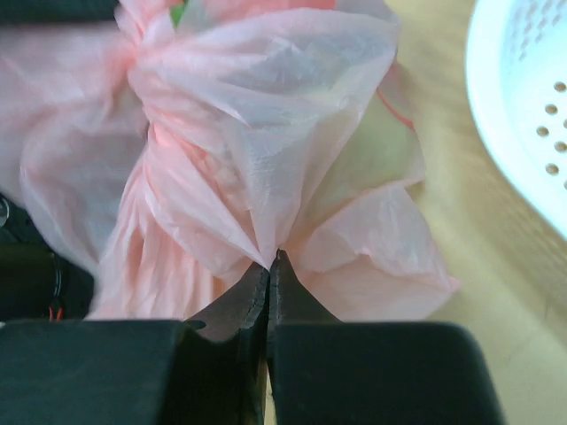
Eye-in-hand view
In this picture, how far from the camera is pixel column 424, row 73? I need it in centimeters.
20.5
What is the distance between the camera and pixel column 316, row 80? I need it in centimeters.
17.6
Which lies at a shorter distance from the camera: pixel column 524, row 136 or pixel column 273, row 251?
pixel column 273, row 251
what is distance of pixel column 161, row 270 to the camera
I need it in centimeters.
19.8
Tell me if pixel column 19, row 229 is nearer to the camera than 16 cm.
No
